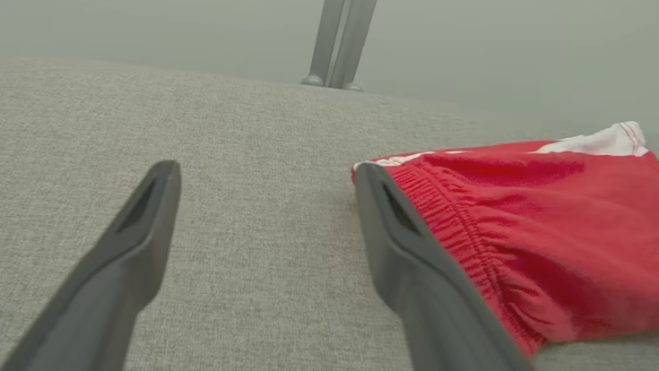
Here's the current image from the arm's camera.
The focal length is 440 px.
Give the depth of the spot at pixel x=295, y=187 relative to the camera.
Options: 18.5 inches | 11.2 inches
11.2 inches

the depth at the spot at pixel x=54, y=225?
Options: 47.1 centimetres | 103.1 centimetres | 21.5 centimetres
21.5 centimetres

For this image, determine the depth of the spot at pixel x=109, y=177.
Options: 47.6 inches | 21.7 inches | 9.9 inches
9.9 inches

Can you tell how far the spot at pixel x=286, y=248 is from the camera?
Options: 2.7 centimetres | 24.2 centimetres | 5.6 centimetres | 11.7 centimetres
24.2 centimetres

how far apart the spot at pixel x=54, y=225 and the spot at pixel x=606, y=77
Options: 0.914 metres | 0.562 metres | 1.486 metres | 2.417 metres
0.914 metres

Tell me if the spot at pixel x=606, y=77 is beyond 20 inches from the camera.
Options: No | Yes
Yes

